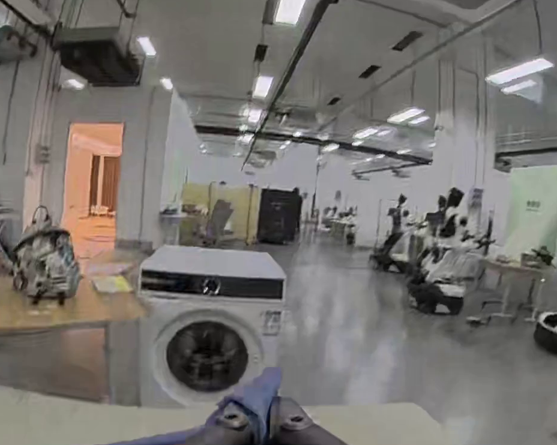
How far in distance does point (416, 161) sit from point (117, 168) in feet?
21.465

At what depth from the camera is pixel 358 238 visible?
24.975ft

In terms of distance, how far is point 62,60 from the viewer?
14.421 feet

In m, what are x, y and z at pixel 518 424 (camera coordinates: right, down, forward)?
(1.547, 1.230, 1.552)

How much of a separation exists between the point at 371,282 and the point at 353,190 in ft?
9.436

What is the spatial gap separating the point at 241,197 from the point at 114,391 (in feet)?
21.355

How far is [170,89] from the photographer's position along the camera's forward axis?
5.931 metres

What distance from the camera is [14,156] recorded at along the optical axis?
15.454 ft

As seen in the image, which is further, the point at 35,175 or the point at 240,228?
the point at 240,228

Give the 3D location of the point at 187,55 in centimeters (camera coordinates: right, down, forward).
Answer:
(-218.9, -417.7, 766.0)

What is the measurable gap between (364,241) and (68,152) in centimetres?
651.0

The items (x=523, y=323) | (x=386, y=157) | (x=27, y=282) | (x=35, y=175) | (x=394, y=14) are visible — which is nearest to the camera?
(x=27, y=282)

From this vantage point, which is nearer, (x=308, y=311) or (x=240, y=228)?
(x=308, y=311)

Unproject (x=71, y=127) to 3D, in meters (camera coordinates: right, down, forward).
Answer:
(-3.927, -1.904, 5.613)

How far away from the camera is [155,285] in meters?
1.261

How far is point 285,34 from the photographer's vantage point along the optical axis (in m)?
7.133

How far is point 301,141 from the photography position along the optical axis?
779.6 centimetres

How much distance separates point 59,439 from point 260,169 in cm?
763.9

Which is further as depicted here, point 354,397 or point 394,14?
point 394,14

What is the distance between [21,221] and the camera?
4.767 meters

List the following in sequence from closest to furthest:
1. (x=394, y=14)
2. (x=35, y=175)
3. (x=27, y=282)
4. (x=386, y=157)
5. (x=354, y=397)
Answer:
1. (x=27, y=282)
2. (x=354, y=397)
3. (x=35, y=175)
4. (x=394, y=14)
5. (x=386, y=157)

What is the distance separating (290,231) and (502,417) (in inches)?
247.45

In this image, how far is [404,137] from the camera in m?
7.924
